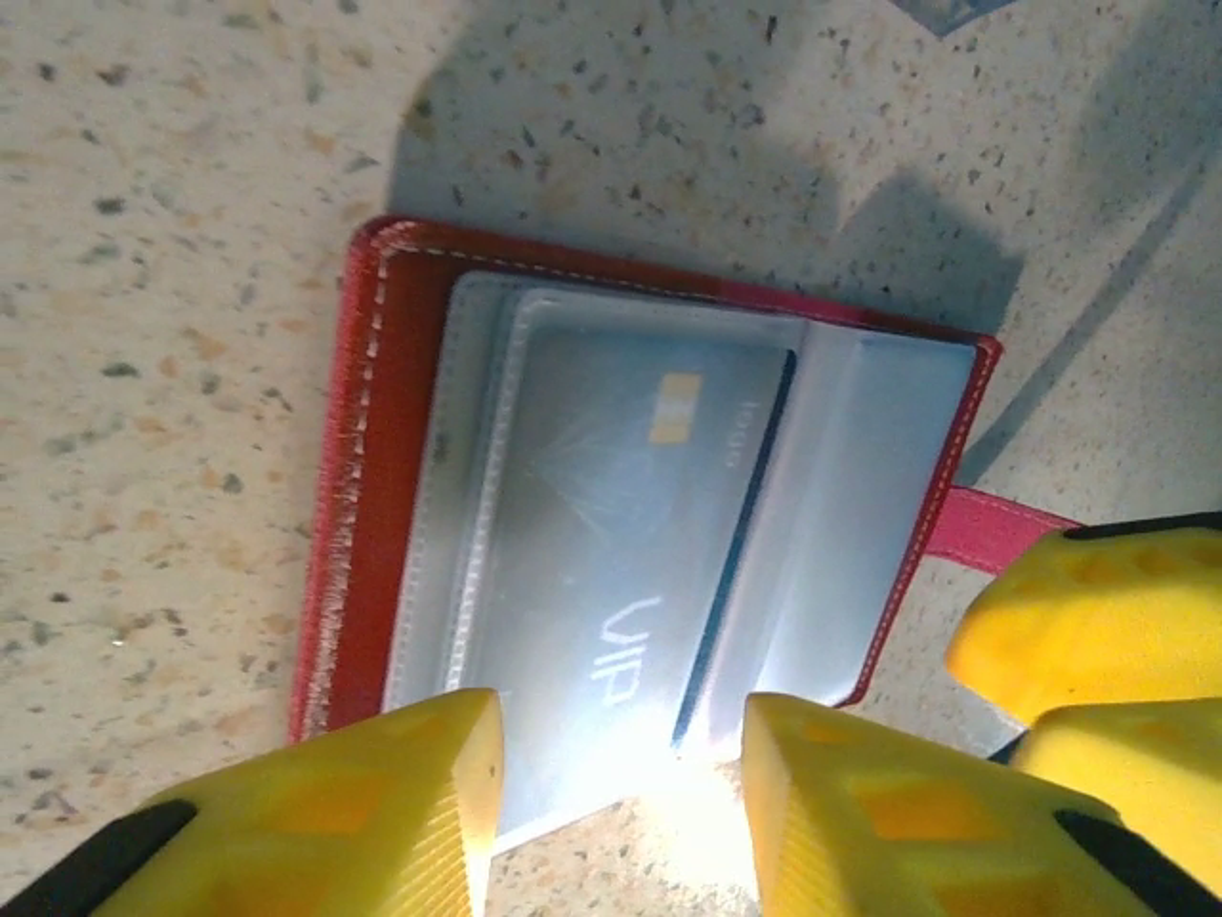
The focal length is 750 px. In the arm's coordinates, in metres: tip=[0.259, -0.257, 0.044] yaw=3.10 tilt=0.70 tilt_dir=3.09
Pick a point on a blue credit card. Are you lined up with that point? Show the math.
Blue credit card: pixel (611, 497)
Spot straight below the gripper: (521, 637)
Offset right in the image: about 0.016 m
Offset up in the image: about 0.018 m
Image right, in the arm's axes = (cos(yaw), sin(yaw)) = (cos(3.10), sin(3.10)) = (-0.999, 0.042)
Image up, in the arm's axes = (-sin(yaw), cos(yaw)) = (-0.042, -0.999)
Move = offset right * image right + offset up * image up = 0.016 * (-0.999, 0.042) + 0.018 * (-0.042, -0.999) = (-0.017, -0.017) m
New position = tip + move = (0.259, -0.257) + (-0.017, -0.017) = (0.242, -0.274) m
Distance to move = sqrt((-0.017)^2 + (-0.017)^2) = 0.024 m
Lined up (within 0.02 m)? 0.024 >= 0.02, so no
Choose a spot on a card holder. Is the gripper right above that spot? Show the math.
Card holder: pixel (369, 402)
Spot straight below the gripper: (521, 637)
Offset right in the image: about -0.016 m
Offset up in the image: about 0.040 m
Image right, in the arm's axes = (cos(yaw), sin(yaw)) = (cos(3.10), sin(3.10)) = (-0.999, 0.042)
Image up, in the arm's axes = (-sin(yaw), cos(yaw)) = (-0.042, -0.999)
Move = offset right * image right + offset up * image up = -0.016 * (-0.999, 0.042) + 0.040 * (-0.042, -0.999) = (0.014, -0.041) m
New position = tip + move = (0.259, -0.257) + (0.014, -0.041) = (0.273, -0.298) m
Distance to move = sqrt(0.014^2 + (-0.041)^2) = 0.043 m
Lined up (within 0.02 m)? 0.043 >= 0.02, so no
